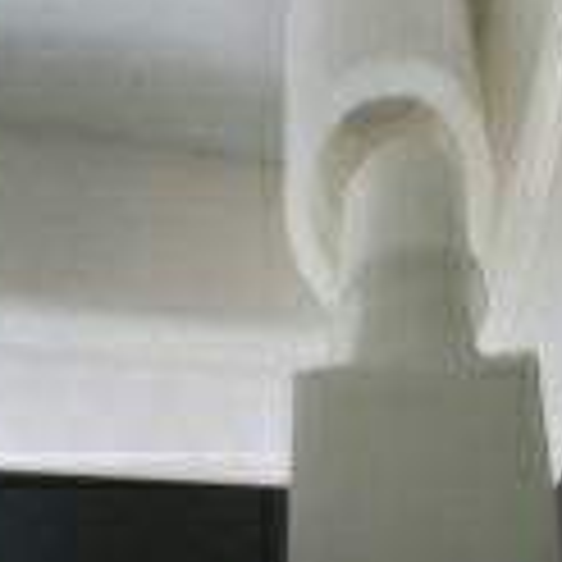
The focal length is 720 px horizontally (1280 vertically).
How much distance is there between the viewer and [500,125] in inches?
4.61

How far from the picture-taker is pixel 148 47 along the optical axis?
0.448ft

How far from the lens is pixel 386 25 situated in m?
0.109

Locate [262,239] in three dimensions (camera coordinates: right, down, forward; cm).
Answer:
(-0.3, -0.4, 13.6)

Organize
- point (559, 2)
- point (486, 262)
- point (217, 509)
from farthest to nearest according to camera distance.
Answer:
point (217, 509) → point (486, 262) → point (559, 2)

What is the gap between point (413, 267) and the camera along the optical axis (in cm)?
8.5

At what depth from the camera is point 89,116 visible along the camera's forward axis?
0.468ft

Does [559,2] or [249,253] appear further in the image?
[249,253]

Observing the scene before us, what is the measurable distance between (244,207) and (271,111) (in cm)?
1.2

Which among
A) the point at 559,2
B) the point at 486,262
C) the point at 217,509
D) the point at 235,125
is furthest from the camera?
the point at 217,509

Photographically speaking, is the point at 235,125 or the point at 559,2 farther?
the point at 235,125

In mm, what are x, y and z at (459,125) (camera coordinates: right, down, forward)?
(27, -13, 106)

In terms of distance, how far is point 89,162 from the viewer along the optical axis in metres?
0.141

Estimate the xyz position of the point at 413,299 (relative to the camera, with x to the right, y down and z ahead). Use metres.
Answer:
(0.015, 0.001, 0.083)

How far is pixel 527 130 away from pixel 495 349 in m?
0.030

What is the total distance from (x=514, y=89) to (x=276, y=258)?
0.046 meters

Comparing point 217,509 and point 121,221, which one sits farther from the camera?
point 217,509

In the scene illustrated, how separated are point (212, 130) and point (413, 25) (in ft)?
0.156

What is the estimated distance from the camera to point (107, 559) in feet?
0.702

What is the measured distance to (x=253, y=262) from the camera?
133mm

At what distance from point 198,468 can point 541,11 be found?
0.079 m

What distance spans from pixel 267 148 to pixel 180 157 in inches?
0.65

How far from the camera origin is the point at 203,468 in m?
0.142
